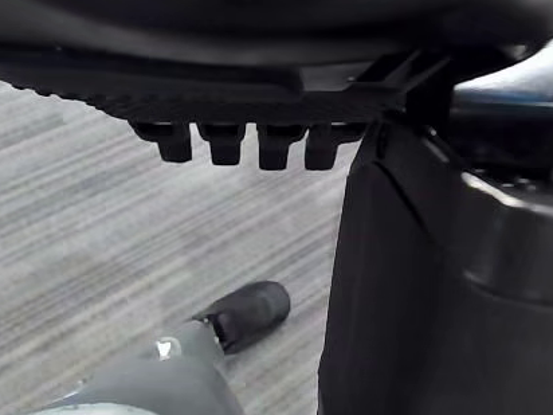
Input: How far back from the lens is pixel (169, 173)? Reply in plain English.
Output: It's about 59.8 cm away.
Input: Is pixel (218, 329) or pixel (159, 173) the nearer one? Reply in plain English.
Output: The nearer one is pixel (218, 329).
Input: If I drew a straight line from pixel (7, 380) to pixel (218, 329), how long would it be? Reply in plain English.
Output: About 27.9 cm.
